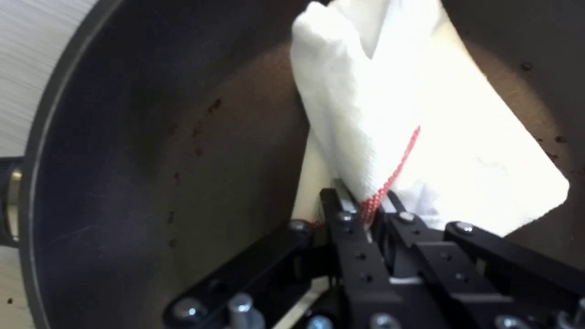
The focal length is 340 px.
From the camera's point of view, which is nearer: the pan at x=124, y=192 or the surface at x=503, y=310? -> surface at x=503, y=310
Find the real distance, not the image one, between the surface at x=517, y=251 and the pan at x=124, y=192. (Unit: inches) Leave out the unit. -> 7
depth from camera for the surface at x=268, y=14
(Unit: inches) Leave out the unit. -> 6
